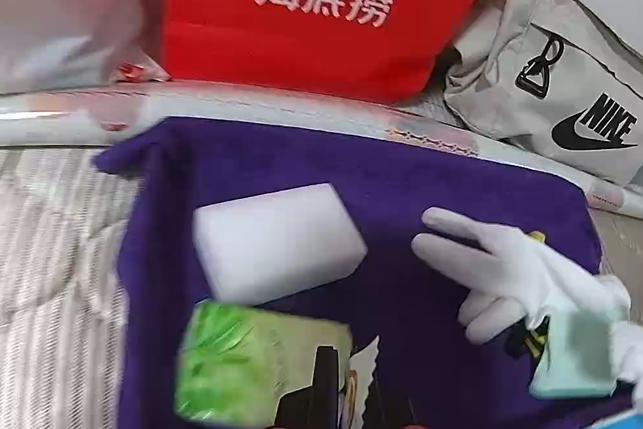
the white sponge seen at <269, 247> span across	0.055 m
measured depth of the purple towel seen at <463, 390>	0.223 m
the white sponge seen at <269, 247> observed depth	0.195 m
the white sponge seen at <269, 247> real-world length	0.084 m
